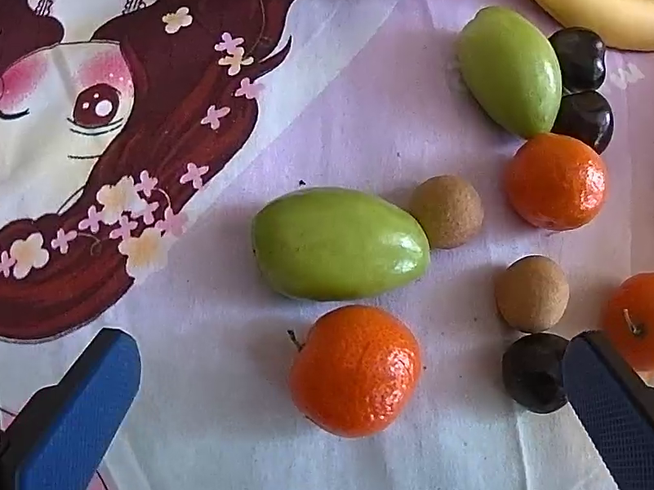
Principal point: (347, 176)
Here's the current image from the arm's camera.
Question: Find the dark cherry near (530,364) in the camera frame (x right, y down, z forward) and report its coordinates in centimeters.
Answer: (6.1, 5.8, 15.2)

